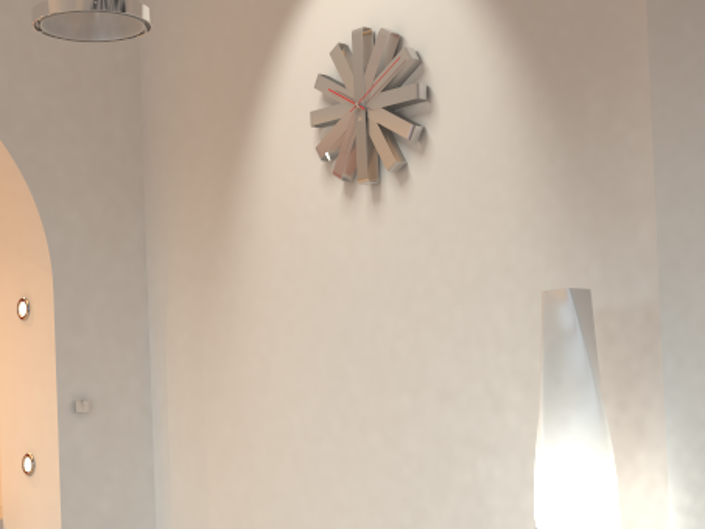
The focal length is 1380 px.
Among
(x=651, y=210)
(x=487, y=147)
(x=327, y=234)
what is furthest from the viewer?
(x=327, y=234)

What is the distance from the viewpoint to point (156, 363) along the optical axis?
6.32m

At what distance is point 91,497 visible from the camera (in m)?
6.05

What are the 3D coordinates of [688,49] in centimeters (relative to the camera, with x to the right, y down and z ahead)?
(99, -63, 412)

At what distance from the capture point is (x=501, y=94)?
4893 mm

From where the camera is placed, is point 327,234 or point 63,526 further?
point 63,526

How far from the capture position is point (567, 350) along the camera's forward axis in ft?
13.5

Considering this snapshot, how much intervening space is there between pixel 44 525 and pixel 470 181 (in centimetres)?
253

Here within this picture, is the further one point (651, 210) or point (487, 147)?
point (487, 147)

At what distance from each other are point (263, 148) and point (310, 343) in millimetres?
865

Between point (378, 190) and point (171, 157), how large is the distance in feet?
4.43

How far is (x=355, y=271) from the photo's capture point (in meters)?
5.39

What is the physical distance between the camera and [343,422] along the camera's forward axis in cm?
541

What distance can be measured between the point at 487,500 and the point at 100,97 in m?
2.71

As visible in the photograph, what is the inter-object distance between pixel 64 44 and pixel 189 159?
2.46 ft

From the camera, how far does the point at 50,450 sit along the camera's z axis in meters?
6.02

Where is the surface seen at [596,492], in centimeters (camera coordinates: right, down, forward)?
(72, 67, 403)

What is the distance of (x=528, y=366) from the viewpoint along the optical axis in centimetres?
475

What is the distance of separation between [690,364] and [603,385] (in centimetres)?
51

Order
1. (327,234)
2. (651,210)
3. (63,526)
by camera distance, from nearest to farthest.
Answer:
(651,210) → (327,234) → (63,526)

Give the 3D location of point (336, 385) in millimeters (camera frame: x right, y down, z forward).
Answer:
(-62, 478, 5440)

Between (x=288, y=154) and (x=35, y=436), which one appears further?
(x=35, y=436)

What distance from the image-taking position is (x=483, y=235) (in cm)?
492
